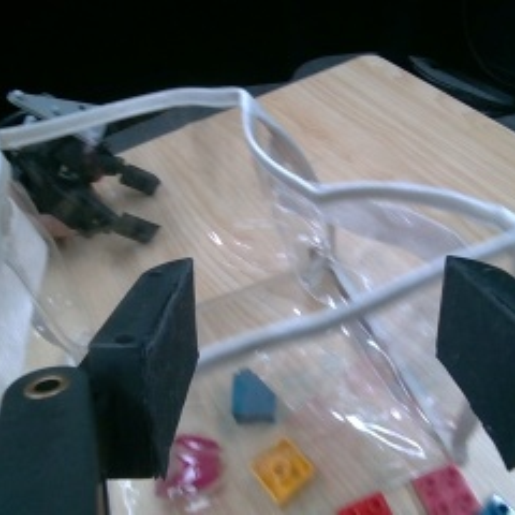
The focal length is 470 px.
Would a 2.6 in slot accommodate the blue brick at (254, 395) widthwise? yes
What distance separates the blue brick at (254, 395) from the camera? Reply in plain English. The blue brick at (254, 395) sits 32.1 cm from the camera.
